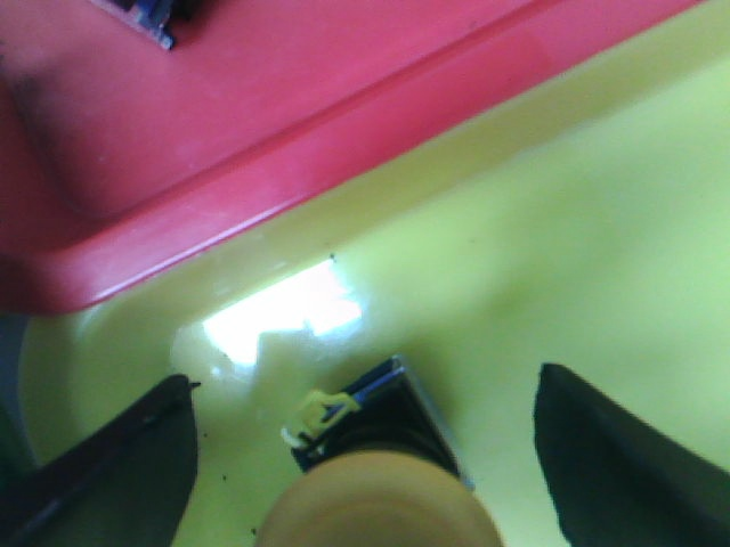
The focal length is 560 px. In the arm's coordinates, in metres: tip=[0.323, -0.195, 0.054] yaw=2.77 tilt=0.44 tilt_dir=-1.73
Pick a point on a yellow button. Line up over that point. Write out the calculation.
Yellow button: pixel (376, 496)
Where the gripper would land: (371, 413)
Offset right in the image: about 0.004 m
Offset up in the image: about -0.004 m
Image right, in the arm's axes = (cos(yaw), sin(yaw)) = (cos(2.77), sin(2.77)) = (-0.932, 0.363)
Image up, in the arm's axes = (-sin(yaw), cos(yaw)) = (-0.363, -0.932)
Move = offset right * image right + offset up * image up = 0.004 * (-0.932, 0.363) + (-0.004) * (-0.363, -0.932) = (-0.002, 0.005) m
New position = tip + move = (0.323, -0.195) + (-0.002, 0.005) = (0.321, -0.190) m
Length of the move = sqrt((-0.002)^2 + 0.005^2) = 0.005 m
Already lined up (within 0.02 m)? 0.005 < 0.02, so yes
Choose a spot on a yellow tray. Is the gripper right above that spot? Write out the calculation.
Yellow tray: pixel (548, 262)
Where the gripper would land: (371, 413)
Offset right in the image: about 0.044 m
Offset up in the image: about 0.032 m
Image right, in the arm's axes = (cos(yaw), sin(yaw)) = (cos(2.77), sin(2.77)) = (-0.932, 0.363)
Image up, in the arm's axes = (-sin(yaw), cos(yaw)) = (-0.363, -0.932)
Move = offset right * image right + offset up * image up = 0.044 * (-0.932, 0.363) + 0.032 * (-0.363, -0.932) = (-0.053, -0.014) m
New position = tip + move = (0.323, -0.195) + (-0.053, -0.014) = (0.270, -0.209) m
Length of the move = sqrt((-0.053)^2 + (-0.014)^2) = 0.055 m
Lined up (within 0.02 m)? 0.055 >= 0.02, so no
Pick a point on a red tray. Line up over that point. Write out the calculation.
Red tray: pixel (229, 127)
Where the gripper would land: (371, 413)
Offset right in the image: about -0.040 m
Offset up in the image: about 0.072 m
Image right, in the arm's axes = (cos(yaw), sin(yaw)) = (cos(2.77), sin(2.77)) = (-0.932, 0.363)
Image up, in the arm's axes = (-sin(yaw), cos(yaw)) = (-0.363, -0.932)
Move = offset right * image right + offset up * image up = -0.040 * (-0.932, 0.363) + 0.072 * (-0.363, -0.932) = (0.011, -0.082) m
New position = tip + move = (0.323, -0.195) + (0.011, -0.082) = (0.334, -0.277) m
Length of the move = sqrt(0.011^2 + (-0.082)^2) = 0.083 m
Already lined up (within 0.02 m)? 0.083 >= 0.02, so no
